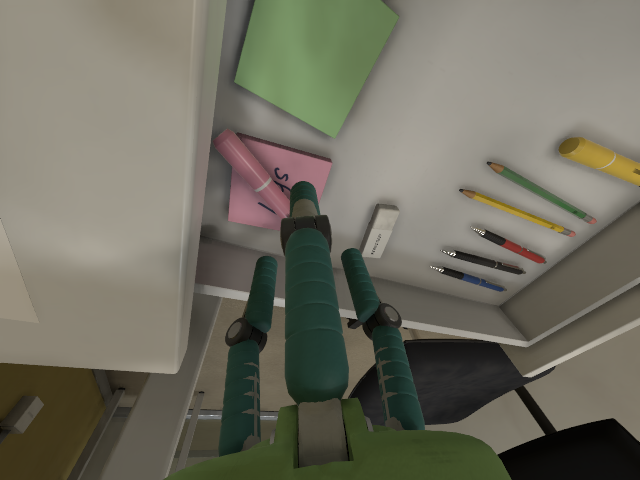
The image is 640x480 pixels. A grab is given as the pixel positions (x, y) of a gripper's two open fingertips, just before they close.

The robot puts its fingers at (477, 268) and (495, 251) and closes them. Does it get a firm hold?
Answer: Yes

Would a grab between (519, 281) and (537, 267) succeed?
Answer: No

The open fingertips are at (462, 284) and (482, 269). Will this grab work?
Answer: Yes

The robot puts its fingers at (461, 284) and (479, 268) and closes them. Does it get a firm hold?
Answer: Yes

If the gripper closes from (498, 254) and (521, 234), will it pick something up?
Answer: Yes

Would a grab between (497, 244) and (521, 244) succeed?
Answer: No

